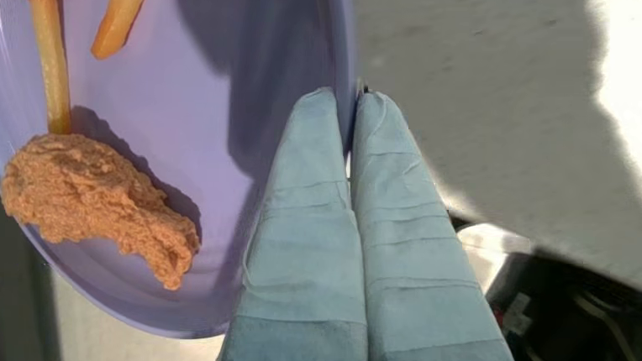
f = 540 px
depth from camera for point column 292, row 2 14.2 centimetres
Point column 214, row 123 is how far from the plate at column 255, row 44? 3.2 centimetres
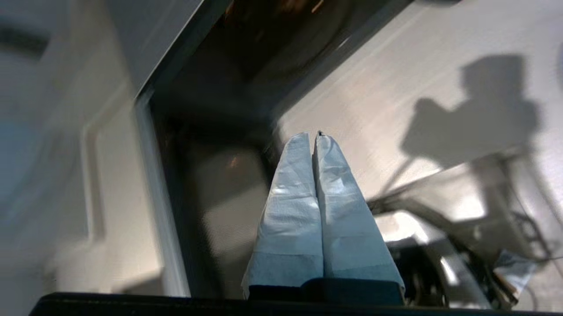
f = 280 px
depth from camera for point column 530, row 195 33.7 centimetres
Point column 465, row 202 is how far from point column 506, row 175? 5.9 centimetres
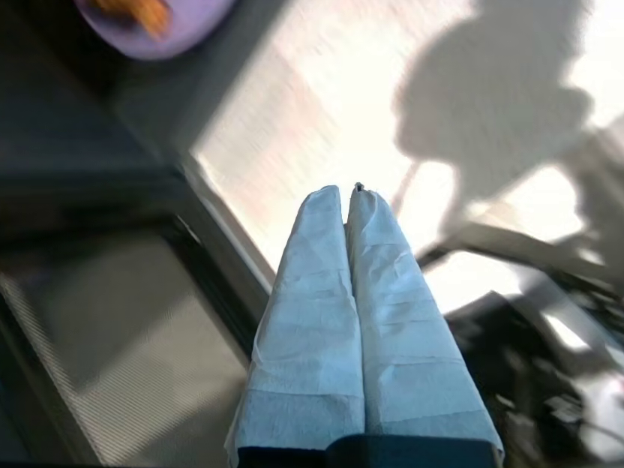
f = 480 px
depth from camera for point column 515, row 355 88.6 centimetres
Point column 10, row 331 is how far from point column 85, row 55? 27.7 centimetres
